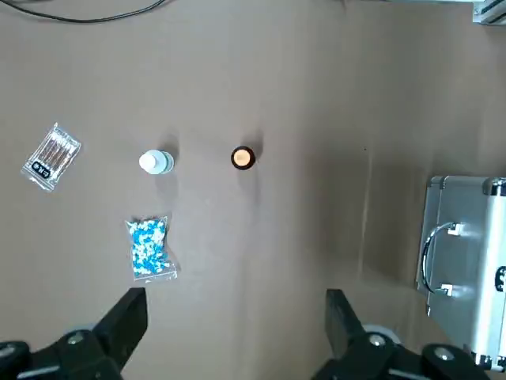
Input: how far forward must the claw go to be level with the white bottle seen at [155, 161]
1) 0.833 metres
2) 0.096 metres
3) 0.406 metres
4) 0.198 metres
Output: 3
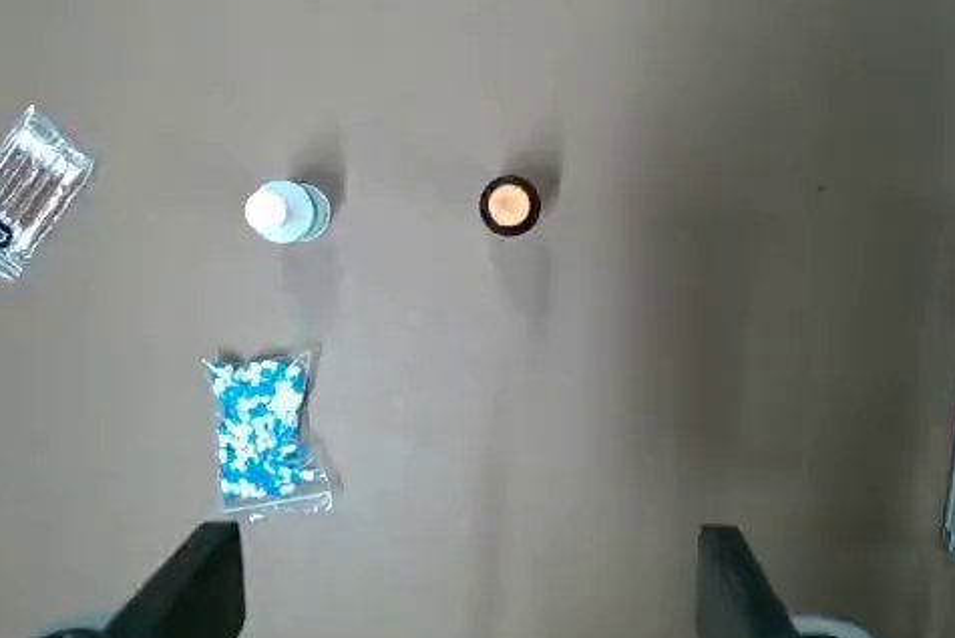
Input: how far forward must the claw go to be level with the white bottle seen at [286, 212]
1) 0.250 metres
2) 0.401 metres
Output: 2
